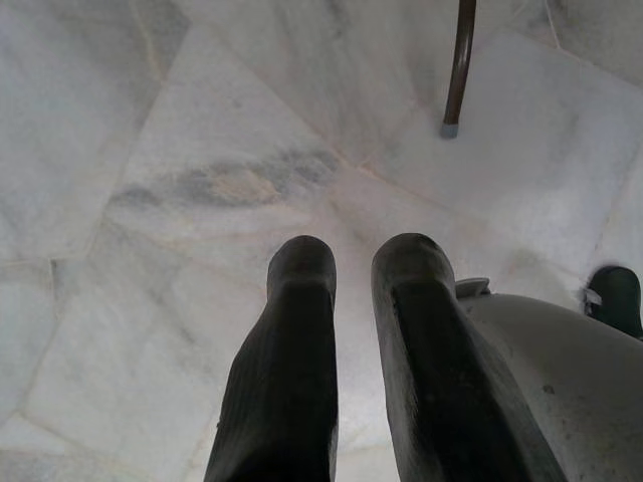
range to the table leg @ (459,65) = 0.507 metres
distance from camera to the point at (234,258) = 0.635 metres
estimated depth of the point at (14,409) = 0.684 metres
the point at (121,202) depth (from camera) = 0.652 metres
